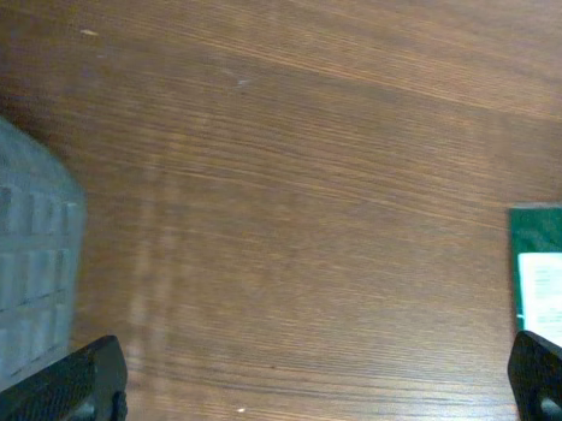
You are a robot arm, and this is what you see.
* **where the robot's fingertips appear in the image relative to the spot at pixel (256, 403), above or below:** above
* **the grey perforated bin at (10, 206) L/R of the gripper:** left
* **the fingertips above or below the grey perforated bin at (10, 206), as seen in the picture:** below
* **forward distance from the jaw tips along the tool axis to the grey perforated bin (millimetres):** 114
